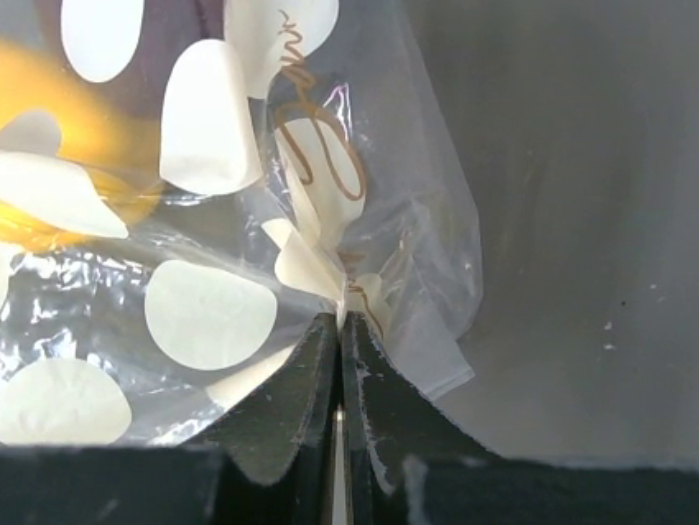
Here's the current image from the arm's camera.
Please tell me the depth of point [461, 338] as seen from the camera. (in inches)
That's 7.1 in.
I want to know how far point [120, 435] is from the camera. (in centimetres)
Around 14.7 cm.
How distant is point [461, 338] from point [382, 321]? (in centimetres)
Around 3.8 cm, point to point.
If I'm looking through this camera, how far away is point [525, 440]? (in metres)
Roughly 0.177 m from the viewpoint.
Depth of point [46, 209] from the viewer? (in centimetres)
14.5 cm.
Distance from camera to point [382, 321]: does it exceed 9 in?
No.
